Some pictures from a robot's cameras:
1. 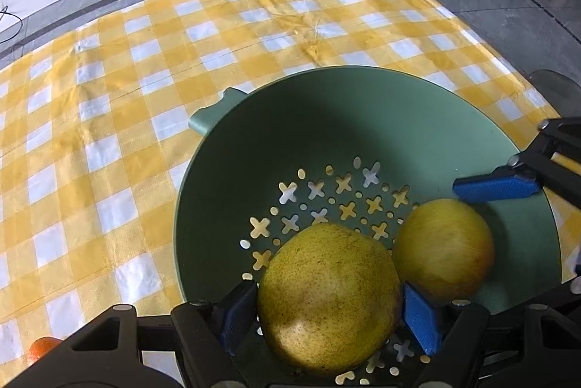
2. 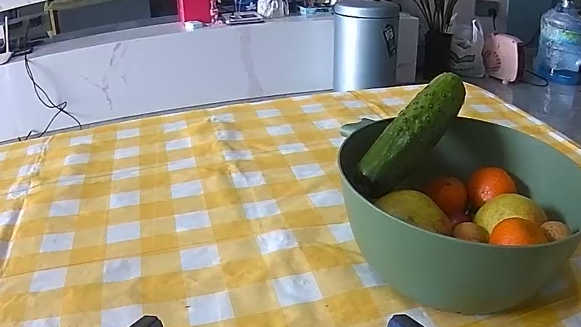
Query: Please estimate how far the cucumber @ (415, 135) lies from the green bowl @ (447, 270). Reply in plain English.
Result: distance from the cucumber @ (415, 135) to the green bowl @ (447, 270) is roughly 11.7 centimetres
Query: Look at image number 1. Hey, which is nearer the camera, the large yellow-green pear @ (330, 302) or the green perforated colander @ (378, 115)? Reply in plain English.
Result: Of the large yellow-green pear @ (330, 302) and the green perforated colander @ (378, 115), the lower depth value goes to the large yellow-green pear.
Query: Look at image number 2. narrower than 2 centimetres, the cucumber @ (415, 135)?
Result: No.
